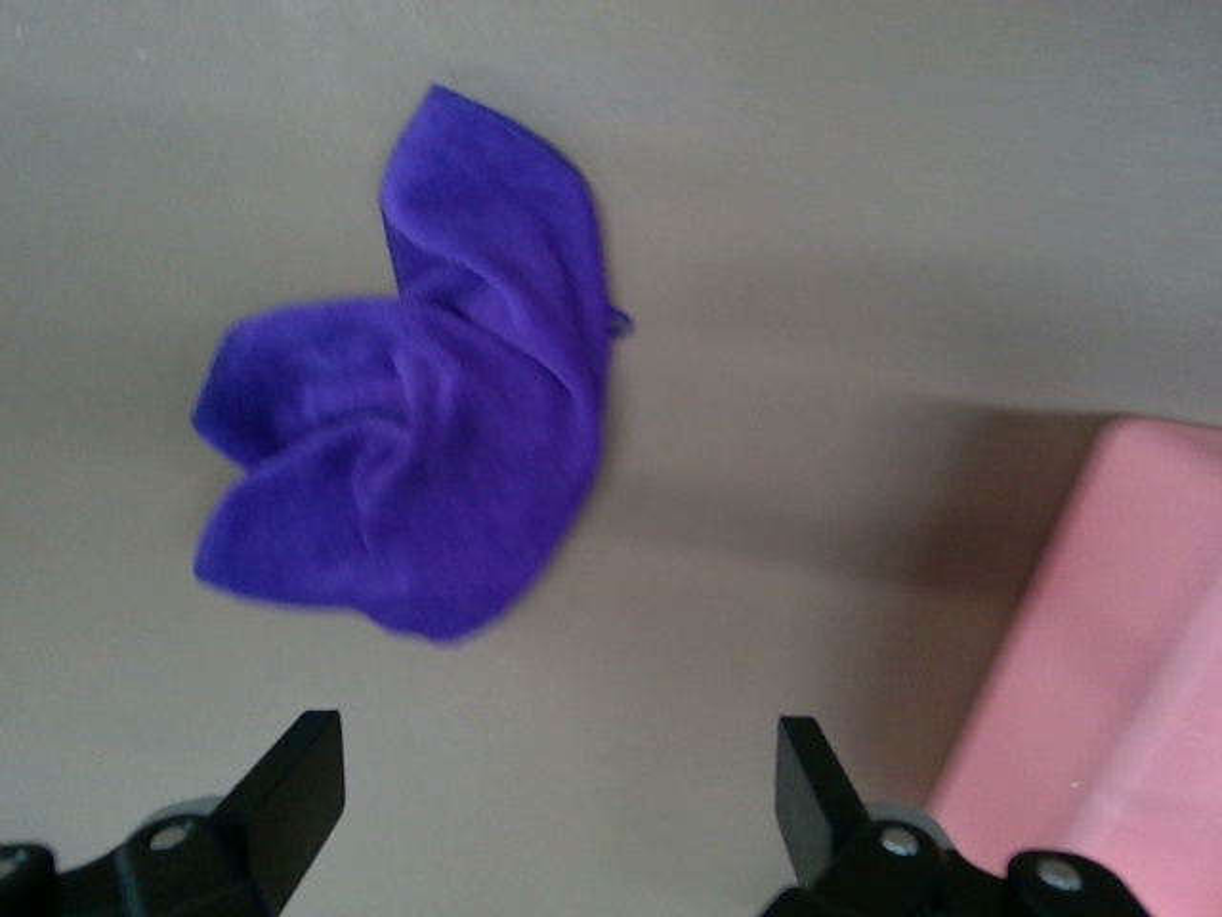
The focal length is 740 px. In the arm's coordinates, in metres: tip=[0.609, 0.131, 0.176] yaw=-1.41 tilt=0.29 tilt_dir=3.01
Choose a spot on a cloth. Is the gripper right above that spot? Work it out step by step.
Cloth: pixel (413, 434)
Going straight down, the gripper lands at: (621, 442)
Offset right in the image ≈ -0.083 m
Offset up in the image ≈ 0.015 m
Image right, in the arm's axes = (cos(yaw), sin(yaw)) = (cos(-1.41), sin(-1.41)) = (0.160, -0.987)
Image up, in the arm's axes = (-sin(yaw), cos(yaw)) = (0.987, 0.160)
Move = offset right * image right + offset up * image up = -0.083 * (0.160, -0.987) + 0.015 * (0.987, 0.160) = (0.002, 0.084) m
New position = tip + move = (0.609, 0.131) + (0.002, 0.084) = (0.611, 0.215) m
Length of the move = sqrt(0.002^2 + 0.084^2) = 0.084 m
Lined up (within 0.02 m)? 0.084 >= 0.02, so no
